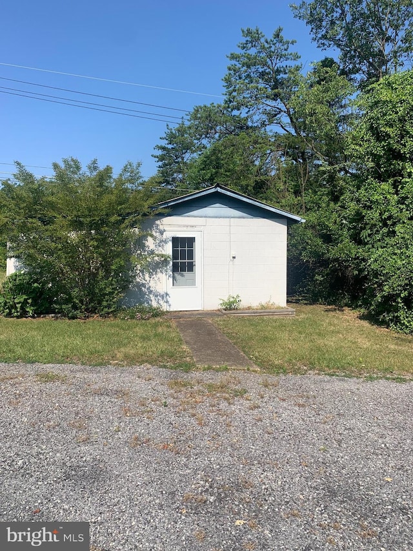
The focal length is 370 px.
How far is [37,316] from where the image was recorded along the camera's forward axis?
9.20 metres

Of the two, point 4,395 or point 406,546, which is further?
point 4,395

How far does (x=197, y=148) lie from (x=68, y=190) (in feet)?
83.5

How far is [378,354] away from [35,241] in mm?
7422

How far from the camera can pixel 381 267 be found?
8352 millimetres

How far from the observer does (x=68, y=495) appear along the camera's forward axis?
2521 millimetres

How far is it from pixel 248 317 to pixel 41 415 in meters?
6.41

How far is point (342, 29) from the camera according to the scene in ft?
58.1

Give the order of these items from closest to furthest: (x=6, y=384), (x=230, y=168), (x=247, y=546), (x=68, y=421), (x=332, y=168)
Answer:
(x=247, y=546), (x=68, y=421), (x=6, y=384), (x=332, y=168), (x=230, y=168)

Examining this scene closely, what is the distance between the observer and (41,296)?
9.41m

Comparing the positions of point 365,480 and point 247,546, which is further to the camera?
point 365,480

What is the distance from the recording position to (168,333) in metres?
7.48

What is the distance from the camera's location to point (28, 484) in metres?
2.65

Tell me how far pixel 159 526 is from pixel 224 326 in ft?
19.9

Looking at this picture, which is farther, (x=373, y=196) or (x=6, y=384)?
(x=373, y=196)

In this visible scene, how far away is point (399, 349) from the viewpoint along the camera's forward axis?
6.66 metres

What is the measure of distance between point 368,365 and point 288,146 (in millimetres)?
12679

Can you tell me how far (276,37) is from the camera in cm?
1927

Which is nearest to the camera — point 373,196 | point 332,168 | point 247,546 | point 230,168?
point 247,546

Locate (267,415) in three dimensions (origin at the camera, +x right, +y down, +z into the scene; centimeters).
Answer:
(63, 145, 384)

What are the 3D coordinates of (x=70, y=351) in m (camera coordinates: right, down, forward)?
(-2.19, 1.21, 5.99)

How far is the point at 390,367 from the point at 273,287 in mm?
5243

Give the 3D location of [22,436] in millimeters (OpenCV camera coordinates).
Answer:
(-1643, 1438, 3320)
